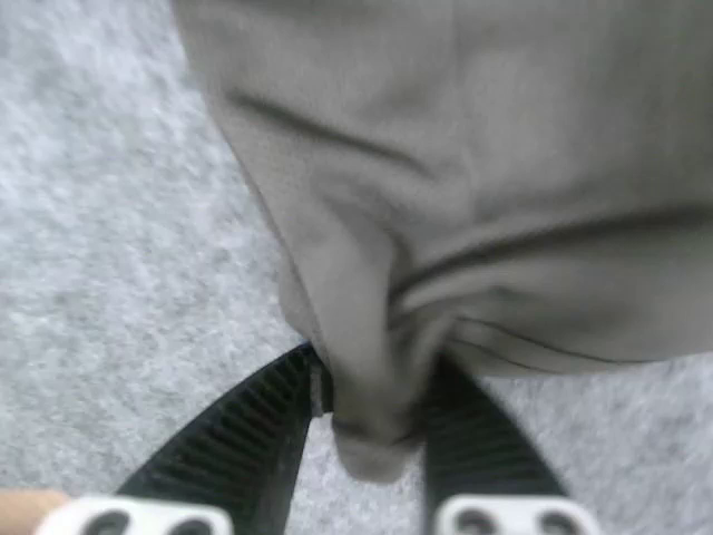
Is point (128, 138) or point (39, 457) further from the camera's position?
point (39, 457)

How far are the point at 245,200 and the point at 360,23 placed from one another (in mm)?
41

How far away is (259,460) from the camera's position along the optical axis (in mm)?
90

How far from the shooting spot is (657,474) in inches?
5.56

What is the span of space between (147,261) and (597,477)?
0.431 ft

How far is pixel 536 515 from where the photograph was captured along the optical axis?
0.075 metres

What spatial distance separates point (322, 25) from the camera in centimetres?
9.0

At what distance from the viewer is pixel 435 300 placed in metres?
0.110

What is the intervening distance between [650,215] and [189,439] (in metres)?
0.100

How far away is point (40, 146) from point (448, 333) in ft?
0.308

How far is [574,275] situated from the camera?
106mm

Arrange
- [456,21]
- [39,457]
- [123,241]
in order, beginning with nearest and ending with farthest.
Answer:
[456,21] < [123,241] < [39,457]

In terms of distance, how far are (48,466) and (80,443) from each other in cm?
1.3

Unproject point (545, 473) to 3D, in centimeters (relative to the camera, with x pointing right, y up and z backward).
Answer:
(3.0, -3.5, -8.6)

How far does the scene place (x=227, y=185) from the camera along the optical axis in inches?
4.14

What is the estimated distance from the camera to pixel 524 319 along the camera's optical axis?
0.367 ft

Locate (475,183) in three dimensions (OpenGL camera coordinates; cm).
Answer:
(2.2, 1.7, -10.1)

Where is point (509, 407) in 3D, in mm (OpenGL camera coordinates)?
(37, -36, -129)

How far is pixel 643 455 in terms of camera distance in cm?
13.8

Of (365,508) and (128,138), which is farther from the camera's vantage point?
(365,508)

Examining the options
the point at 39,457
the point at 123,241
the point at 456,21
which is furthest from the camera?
the point at 39,457

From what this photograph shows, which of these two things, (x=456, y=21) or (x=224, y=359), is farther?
(x=224, y=359)

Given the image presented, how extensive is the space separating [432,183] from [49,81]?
7.7cm
